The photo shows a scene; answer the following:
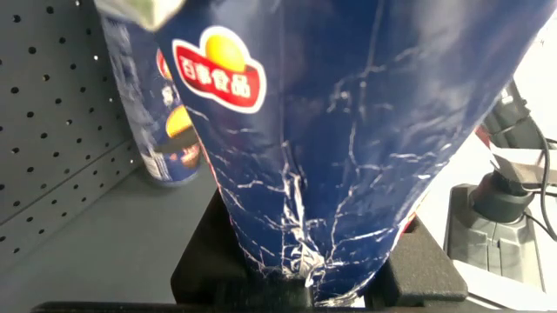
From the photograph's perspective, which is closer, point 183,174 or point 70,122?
point 70,122

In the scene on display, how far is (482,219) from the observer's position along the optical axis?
1.752 ft

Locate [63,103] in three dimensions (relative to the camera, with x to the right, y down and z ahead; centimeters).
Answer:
(-20.0, -5.4, 26.4)

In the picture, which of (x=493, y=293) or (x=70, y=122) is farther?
(x=493, y=293)

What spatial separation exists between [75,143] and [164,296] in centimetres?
18.2

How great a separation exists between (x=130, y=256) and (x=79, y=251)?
0.177ft

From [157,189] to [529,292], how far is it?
58.7 centimetres

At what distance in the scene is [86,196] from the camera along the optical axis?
0.33 m

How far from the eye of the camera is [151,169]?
342mm

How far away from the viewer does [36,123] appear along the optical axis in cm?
25.0

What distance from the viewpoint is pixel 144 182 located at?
0.38m

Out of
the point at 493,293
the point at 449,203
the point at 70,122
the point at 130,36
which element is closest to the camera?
the point at 130,36

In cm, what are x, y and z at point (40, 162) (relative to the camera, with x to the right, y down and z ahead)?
(-22.6, 0.2, 26.9)

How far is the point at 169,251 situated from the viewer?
1.033ft

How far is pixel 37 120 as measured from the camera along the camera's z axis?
0.823ft

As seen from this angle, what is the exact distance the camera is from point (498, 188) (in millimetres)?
504

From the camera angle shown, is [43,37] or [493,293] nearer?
[43,37]

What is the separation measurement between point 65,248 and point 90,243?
2.3 centimetres

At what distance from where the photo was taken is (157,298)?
0.28 meters

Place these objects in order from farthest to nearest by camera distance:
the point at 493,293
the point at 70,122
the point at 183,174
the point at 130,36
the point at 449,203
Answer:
the point at 449,203 > the point at 493,293 > the point at 183,174 > the point at 70,122 > the point at 130,36

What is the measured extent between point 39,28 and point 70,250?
0.714 feet

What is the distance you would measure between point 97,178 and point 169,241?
0.378 feet

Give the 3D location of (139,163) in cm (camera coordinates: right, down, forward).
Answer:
(-18.9, 0.5, 38.9)
